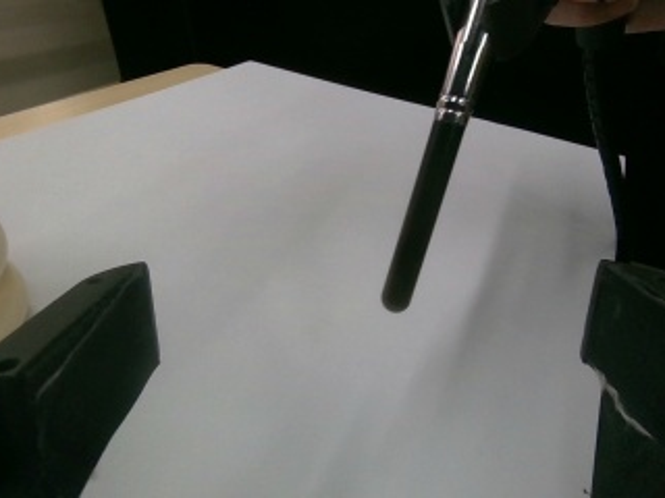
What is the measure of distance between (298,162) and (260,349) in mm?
216

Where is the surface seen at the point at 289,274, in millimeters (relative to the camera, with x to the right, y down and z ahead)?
(-27, 16, 285)

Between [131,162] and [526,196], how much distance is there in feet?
1.120

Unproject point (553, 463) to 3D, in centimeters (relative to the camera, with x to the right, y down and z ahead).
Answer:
(9.8, 9.5, 20.0)

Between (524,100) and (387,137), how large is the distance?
0.572m

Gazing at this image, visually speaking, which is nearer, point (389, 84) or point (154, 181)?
point (154, 181)

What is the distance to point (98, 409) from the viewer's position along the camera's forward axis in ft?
0.231

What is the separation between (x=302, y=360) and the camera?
0.233m

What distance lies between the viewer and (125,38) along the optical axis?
125.4cm

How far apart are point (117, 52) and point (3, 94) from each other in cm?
45.6

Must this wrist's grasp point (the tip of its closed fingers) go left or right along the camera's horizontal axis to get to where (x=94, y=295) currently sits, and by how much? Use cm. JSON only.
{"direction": "left", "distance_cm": 4.7}

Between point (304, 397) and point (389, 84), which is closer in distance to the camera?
point (304, 397)

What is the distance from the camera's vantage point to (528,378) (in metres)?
0.237

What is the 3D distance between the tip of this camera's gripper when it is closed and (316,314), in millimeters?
150

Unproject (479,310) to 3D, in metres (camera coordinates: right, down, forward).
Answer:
(0.089, 0.037, 0.276)

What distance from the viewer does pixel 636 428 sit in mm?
75

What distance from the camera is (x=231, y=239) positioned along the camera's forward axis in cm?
30.9

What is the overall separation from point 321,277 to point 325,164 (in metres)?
0.155

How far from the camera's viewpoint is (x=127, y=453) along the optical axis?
185 millimetres

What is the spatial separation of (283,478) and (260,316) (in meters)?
0.093

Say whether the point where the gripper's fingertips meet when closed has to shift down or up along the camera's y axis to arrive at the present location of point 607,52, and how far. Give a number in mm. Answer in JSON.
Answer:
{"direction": "up", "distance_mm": 110}

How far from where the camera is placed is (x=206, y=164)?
390 millimetres

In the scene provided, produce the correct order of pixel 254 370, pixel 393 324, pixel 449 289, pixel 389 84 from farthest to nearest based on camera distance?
pixel 389 84, pixel 449 289, pixel 393 324, pixel 254 370

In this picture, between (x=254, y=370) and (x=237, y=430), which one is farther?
(x=254, y=370)

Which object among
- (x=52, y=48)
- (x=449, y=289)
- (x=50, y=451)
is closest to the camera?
(x=50, y=451)

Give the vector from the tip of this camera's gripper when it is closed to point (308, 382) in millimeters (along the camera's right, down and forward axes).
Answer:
(-19, 59, 109)

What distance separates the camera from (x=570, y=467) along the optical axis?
200mm
